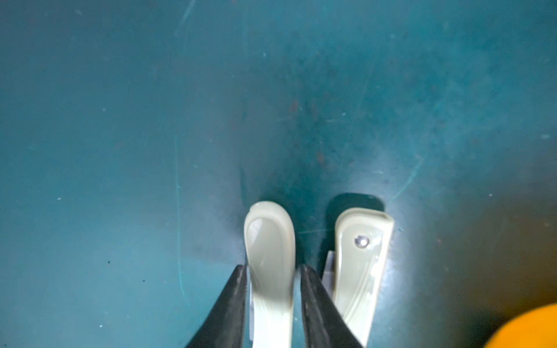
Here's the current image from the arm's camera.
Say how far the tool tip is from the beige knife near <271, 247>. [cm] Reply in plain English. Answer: The beige knife near <271, 247> lies roughly 2.3 cm from the fingertips.
